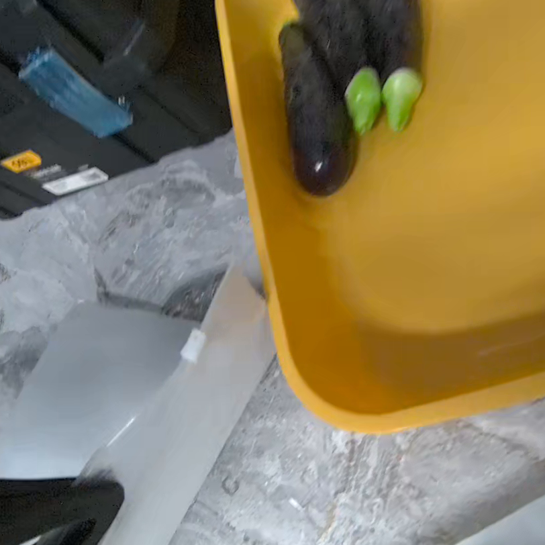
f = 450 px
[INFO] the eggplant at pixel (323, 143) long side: 11.3 cm.
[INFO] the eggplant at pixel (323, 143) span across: 3.8 cm.
